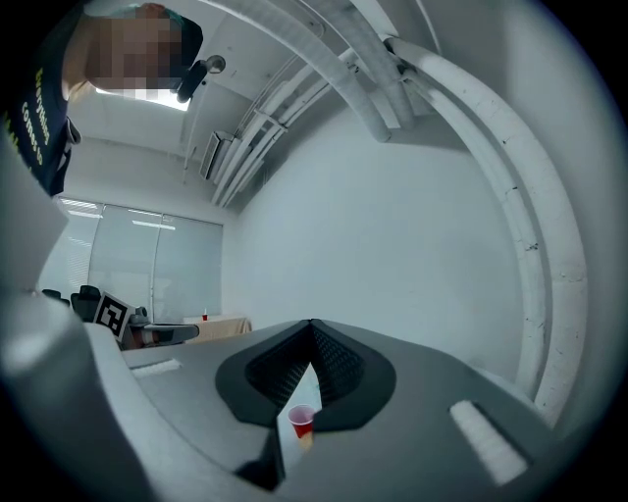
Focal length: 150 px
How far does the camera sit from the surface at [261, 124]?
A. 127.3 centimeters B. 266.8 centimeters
A
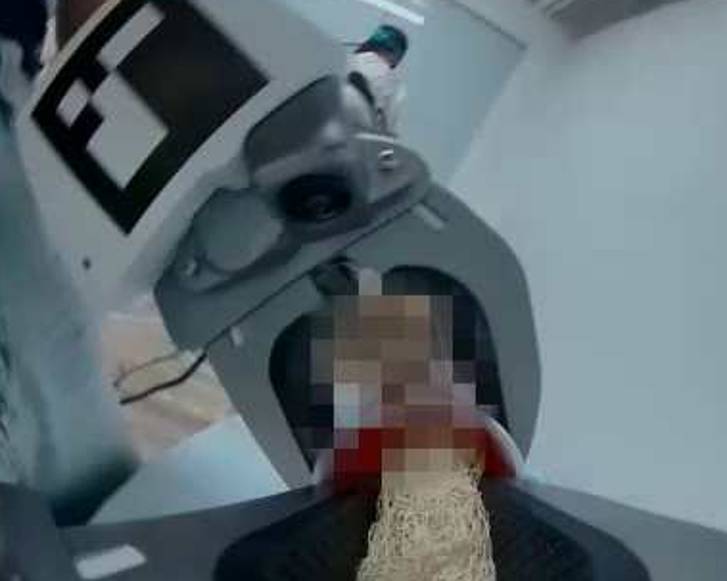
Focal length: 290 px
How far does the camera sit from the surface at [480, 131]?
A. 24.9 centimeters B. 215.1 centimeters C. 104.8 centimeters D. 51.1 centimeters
B
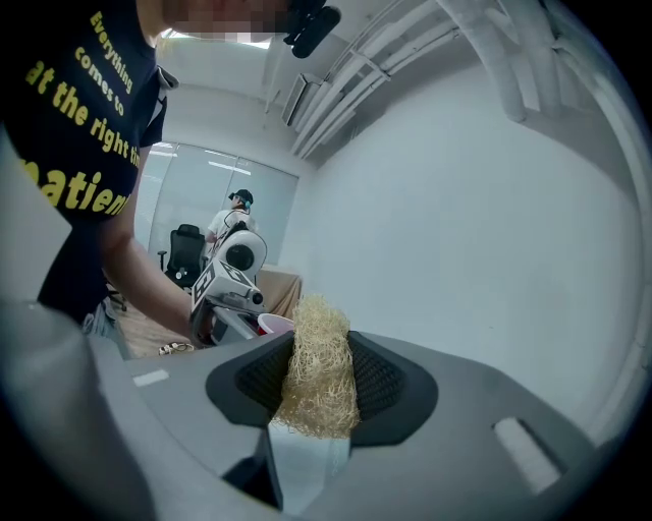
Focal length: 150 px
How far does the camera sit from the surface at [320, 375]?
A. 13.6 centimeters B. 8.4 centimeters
B
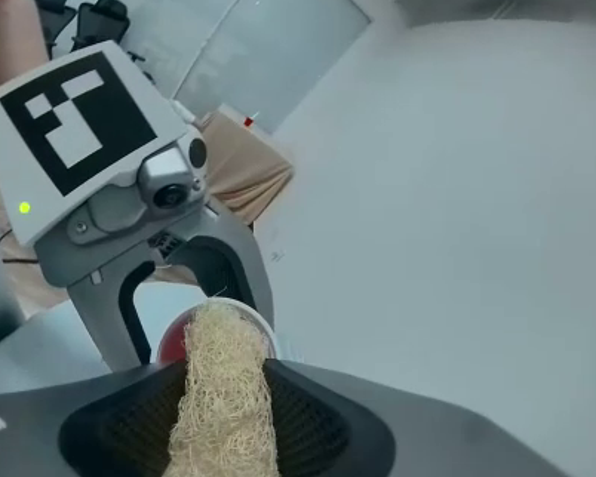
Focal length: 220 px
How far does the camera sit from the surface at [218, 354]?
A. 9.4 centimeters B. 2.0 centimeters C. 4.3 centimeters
A
